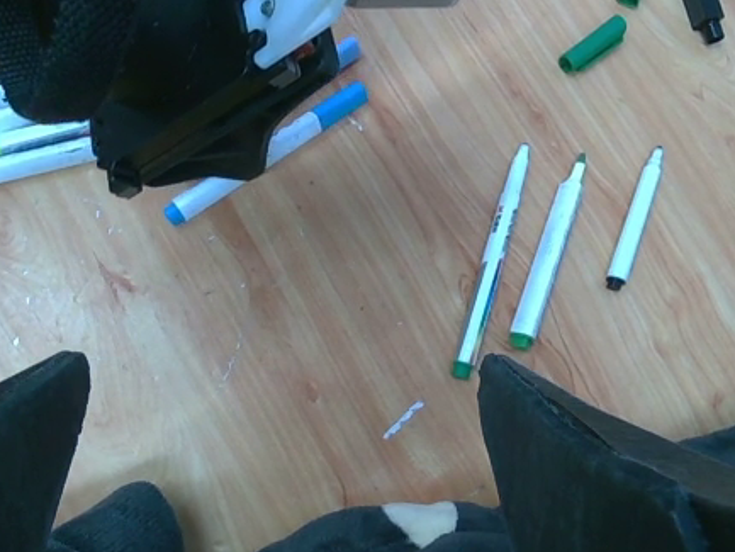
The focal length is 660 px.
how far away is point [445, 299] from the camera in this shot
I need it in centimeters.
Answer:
34.5 cm
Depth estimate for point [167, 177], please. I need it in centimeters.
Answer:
27.6 cm
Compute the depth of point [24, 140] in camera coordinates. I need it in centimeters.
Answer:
31.8 cm
